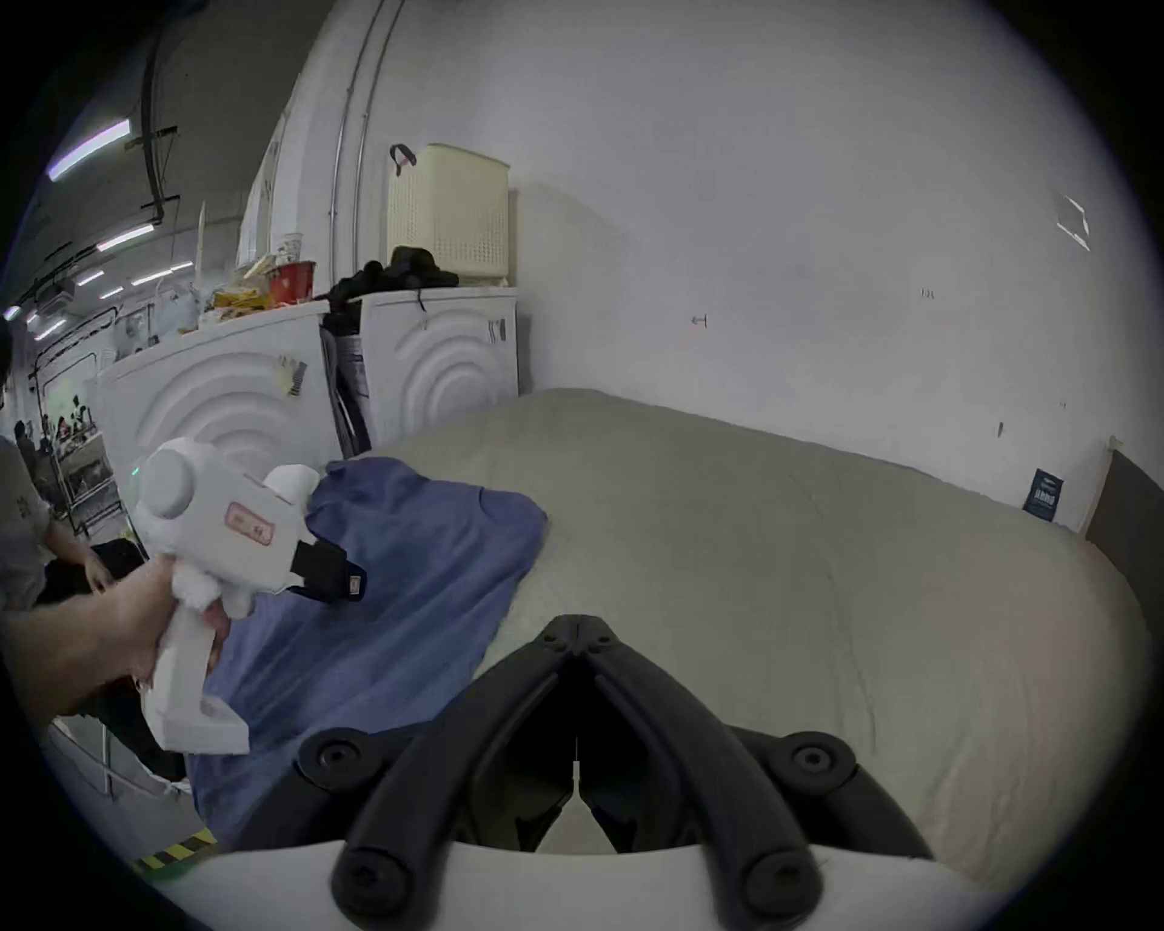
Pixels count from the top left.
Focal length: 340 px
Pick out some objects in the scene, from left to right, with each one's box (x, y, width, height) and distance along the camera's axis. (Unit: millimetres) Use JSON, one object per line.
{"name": "blue cloth", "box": [187, 458, 359, 384], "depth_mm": 349}
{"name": "black cloth", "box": [327, 246, 132, 67], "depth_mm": 731}
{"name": "white washing machine", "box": [338, 287, 180, 162], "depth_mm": 807}
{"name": "cream plastic laundry basket", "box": [387, 144, 122, 135], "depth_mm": 803}

